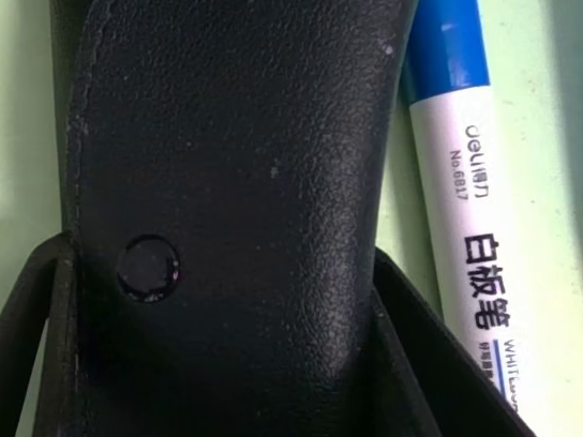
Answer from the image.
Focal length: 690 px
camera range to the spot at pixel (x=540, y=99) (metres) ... 0.17
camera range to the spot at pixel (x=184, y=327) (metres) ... 0.10
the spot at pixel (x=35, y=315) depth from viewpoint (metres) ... 0.09
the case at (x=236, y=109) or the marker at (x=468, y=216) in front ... case
